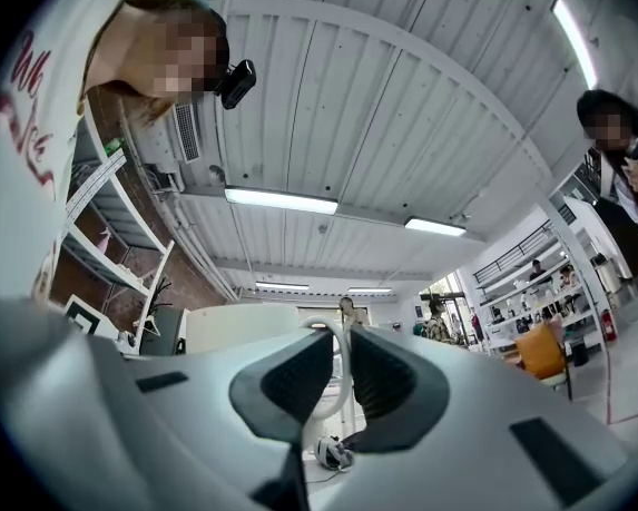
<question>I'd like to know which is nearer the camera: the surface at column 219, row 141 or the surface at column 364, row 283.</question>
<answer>The surface at column 219, row 141</answer>
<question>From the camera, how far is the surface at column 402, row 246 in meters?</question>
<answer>3.16 metres</answer>
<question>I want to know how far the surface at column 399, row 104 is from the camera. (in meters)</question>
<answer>1.12 metres</answer>
